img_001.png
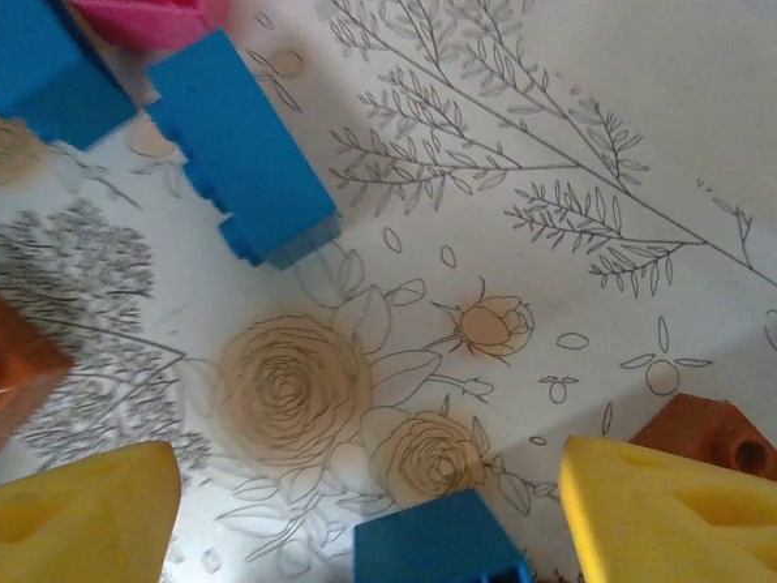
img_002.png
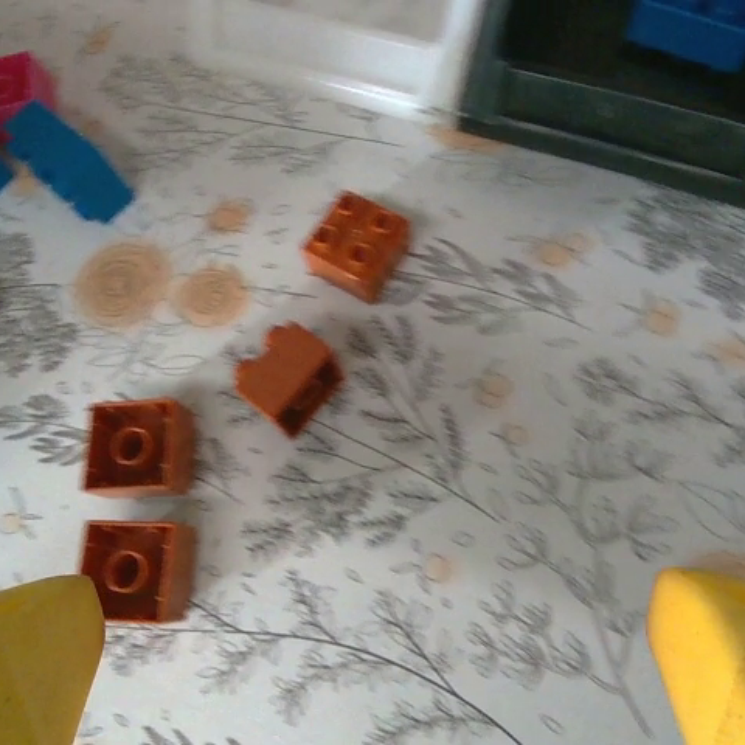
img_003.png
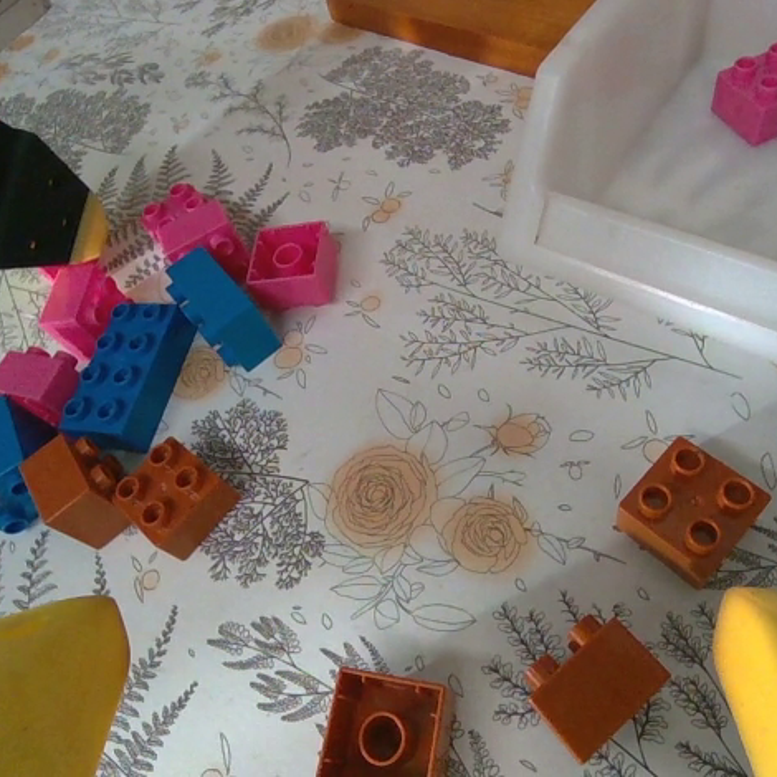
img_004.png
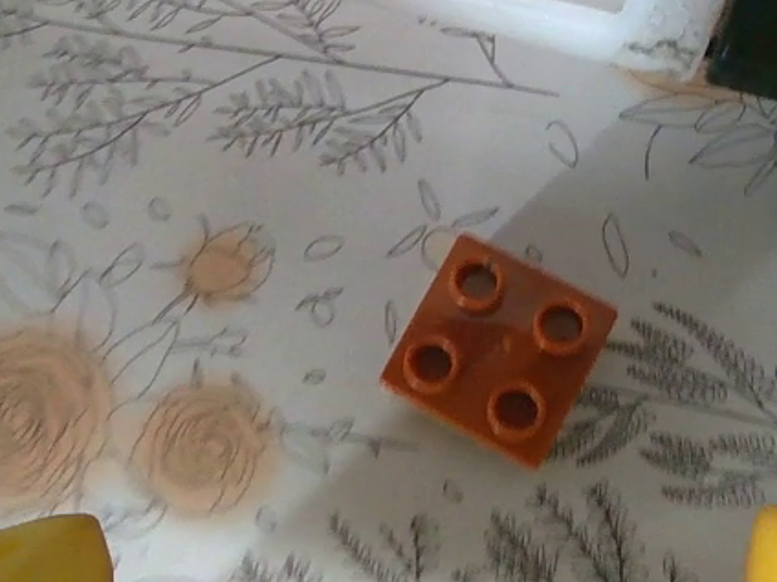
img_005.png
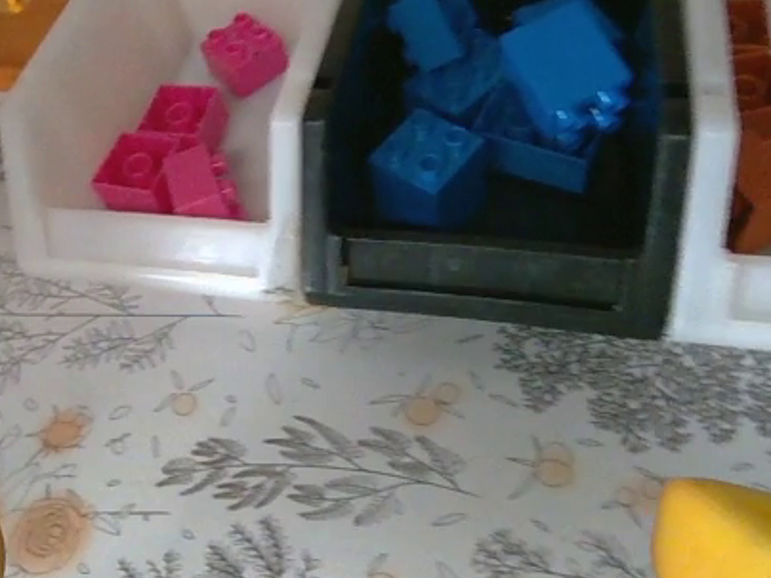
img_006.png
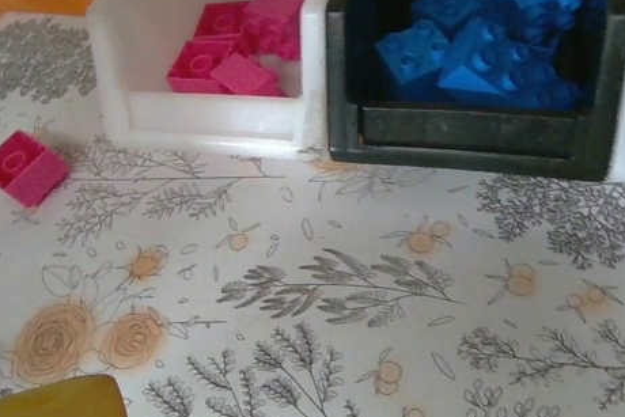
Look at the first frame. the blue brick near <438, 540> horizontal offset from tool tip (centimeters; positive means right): 1.5
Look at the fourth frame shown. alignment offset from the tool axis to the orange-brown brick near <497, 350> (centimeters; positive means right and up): (1.3, 0.7)
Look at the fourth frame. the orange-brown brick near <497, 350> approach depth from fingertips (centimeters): 3.8
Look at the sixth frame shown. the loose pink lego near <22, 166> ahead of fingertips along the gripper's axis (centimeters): 19.8
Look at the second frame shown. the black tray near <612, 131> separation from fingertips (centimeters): 19.4
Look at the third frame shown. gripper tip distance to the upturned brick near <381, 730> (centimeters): 10.8
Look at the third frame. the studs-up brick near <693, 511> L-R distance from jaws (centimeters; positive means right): 8.2
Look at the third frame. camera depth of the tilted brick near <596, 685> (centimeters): 16.2
